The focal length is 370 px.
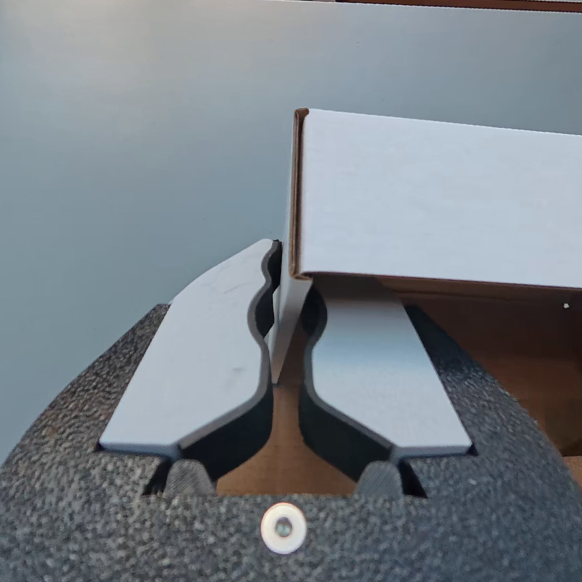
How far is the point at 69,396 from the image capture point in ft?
0.234

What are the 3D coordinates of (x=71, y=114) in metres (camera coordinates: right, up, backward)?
(-0.138, 0.111, -0.226)

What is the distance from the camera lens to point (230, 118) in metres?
0.239

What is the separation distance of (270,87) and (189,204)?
11.7 centimetres

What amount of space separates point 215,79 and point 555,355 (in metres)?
0.266

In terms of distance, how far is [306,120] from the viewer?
0.318ft

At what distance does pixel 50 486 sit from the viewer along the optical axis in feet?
0.190

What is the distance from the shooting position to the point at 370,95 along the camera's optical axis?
0.867ft

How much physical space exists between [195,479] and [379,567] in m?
0.028

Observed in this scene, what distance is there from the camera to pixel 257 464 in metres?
0.153

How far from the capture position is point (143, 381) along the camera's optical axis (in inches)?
2.93

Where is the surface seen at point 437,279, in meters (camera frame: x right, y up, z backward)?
(0.030, 0.003, -0.077)

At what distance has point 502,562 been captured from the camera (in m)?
0.048

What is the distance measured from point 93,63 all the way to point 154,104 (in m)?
0.060

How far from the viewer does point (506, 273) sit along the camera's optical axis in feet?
0.256

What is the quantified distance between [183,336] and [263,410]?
2.6cm

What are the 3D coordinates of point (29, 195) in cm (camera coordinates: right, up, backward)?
(-14.3, 5.3, -19.7)
